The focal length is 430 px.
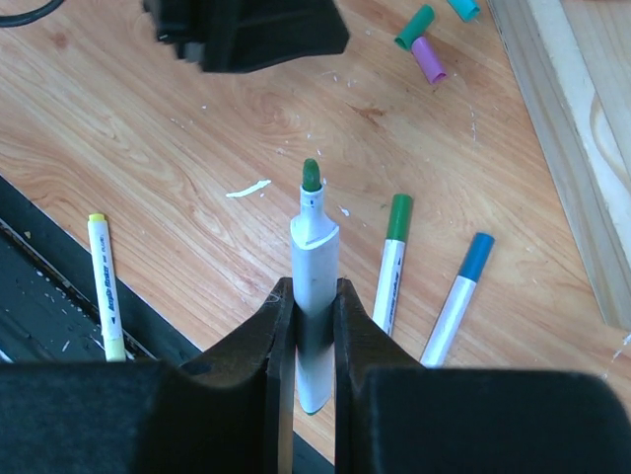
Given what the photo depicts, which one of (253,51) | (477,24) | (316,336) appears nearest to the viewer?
(316,336)

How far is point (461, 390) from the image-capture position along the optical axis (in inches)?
1.26

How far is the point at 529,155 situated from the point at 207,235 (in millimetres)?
225

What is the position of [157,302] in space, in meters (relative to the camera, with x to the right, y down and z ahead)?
(-0.113, 0.047, 0.309)

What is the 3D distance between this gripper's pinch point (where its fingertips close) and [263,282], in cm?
15.1

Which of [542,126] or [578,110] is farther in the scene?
[542,126]

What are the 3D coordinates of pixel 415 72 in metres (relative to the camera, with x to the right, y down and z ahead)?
(0.069, -0.113, 0.288)

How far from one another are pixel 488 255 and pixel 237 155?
18.6 cm

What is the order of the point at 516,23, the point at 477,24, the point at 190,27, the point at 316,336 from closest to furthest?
the point at 316,336 < the point at 190,27 < the point at 516,23 < the point at 477,24

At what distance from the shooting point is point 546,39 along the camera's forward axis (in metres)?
0.222

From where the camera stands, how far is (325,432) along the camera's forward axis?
0.276 m

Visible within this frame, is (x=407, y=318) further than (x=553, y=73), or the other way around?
(x=407, y=318)

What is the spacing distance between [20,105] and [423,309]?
0.354m

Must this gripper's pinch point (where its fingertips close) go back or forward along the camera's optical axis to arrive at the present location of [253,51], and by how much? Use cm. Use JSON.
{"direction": "forward", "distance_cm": 4.5}

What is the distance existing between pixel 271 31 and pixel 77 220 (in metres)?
0.226

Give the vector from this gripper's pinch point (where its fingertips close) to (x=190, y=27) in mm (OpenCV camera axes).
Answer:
(-49, -99, 14)

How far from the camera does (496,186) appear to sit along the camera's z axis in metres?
0.270

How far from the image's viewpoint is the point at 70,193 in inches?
13.12

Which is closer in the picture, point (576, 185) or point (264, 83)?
point (576, 185)

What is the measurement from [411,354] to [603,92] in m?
0.206

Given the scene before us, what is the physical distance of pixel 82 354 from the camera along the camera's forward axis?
318mm

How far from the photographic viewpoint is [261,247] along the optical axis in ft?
0.977

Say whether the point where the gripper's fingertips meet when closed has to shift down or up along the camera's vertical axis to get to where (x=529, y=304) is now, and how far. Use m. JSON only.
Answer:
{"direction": "down", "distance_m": 0.024}

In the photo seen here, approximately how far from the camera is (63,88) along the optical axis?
345 millimetres

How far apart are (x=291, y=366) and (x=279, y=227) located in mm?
192

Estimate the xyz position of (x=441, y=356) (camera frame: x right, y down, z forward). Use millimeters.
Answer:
(78, 74, 258)

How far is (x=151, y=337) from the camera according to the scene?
31.3 cm
